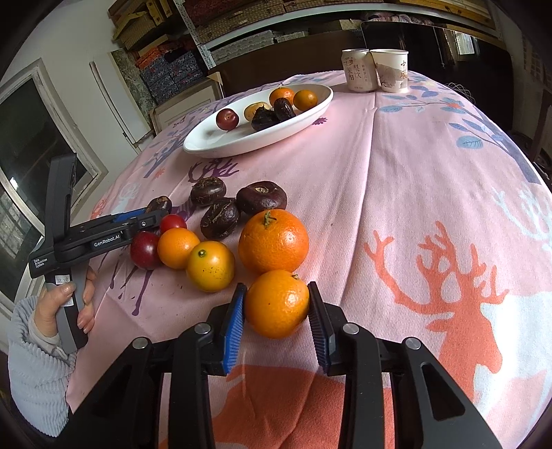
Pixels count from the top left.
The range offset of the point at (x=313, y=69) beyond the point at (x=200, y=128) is 0.52 meters.
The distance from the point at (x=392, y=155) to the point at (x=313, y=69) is 1.07 meters.
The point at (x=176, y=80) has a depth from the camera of 1.09 meters.
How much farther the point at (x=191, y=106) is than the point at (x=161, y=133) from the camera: 0.52 meters.
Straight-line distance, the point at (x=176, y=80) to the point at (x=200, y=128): 1.31 meters.
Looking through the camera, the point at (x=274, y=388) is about 0.09 meters away.
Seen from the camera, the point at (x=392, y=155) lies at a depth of 0.18 meters.
